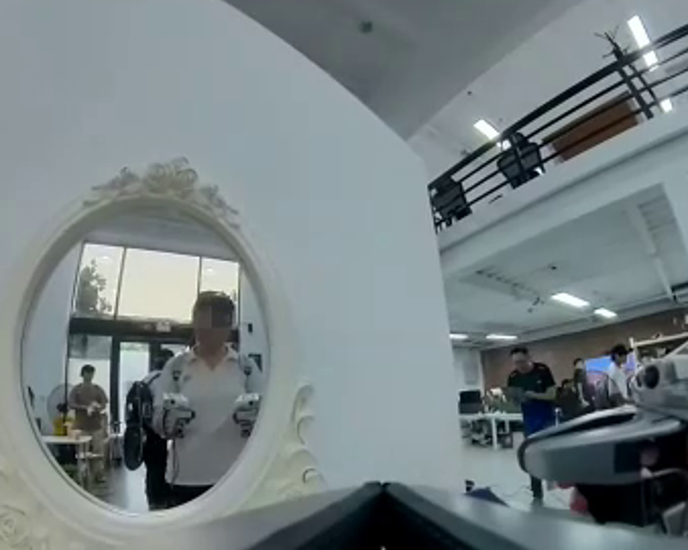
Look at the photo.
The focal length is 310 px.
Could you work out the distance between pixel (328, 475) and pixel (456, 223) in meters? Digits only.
2.83

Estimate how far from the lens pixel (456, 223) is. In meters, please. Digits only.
2.95

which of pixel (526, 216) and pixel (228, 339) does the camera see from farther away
pixel (526, 216)

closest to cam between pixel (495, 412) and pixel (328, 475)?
pixel (328, 475)

